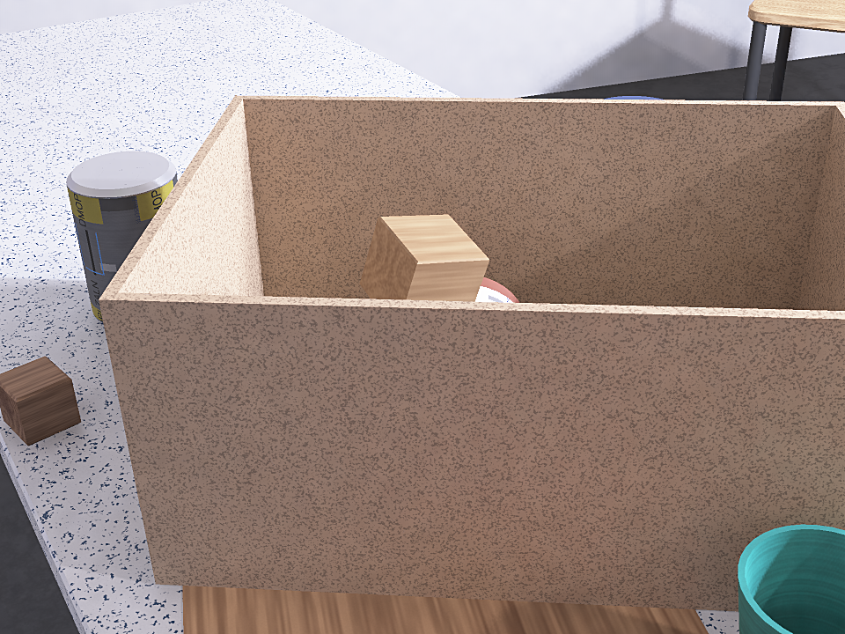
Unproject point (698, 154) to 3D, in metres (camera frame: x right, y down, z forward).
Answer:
(0.174, -0.102, 0.678)

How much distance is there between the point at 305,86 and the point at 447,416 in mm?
803

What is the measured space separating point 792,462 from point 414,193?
12.53 inches

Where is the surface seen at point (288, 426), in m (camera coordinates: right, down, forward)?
(-0.062, 0.050, 0.495)

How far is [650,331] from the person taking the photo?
1.489 ft

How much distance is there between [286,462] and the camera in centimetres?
50.7

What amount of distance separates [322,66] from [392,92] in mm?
128

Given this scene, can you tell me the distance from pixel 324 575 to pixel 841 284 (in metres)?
0.345

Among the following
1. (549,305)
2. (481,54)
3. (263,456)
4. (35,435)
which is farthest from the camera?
(481,54)

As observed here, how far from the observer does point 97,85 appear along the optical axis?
4.033ft

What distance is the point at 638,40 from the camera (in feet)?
10.187

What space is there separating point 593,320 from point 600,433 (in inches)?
2.36

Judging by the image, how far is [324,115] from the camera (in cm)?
68.5

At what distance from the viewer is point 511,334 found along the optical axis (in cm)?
46.0

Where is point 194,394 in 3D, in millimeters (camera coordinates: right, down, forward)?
(-104, 35, 490)

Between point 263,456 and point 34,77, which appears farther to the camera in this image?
point 34,77

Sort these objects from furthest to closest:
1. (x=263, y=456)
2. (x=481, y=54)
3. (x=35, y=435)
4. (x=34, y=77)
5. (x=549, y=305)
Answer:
(x=481, y=54)
(x=34, y=77)
(x=35, y=435)
(x=263, y=456)
(x=549, y=305)

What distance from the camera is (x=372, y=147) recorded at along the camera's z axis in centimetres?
69.3

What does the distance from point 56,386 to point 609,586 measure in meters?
0.350

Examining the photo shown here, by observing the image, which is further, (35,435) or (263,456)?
(35,435)

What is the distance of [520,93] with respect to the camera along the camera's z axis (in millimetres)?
3067

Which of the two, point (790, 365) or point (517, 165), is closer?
point (790, 365)

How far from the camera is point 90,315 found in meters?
0.790
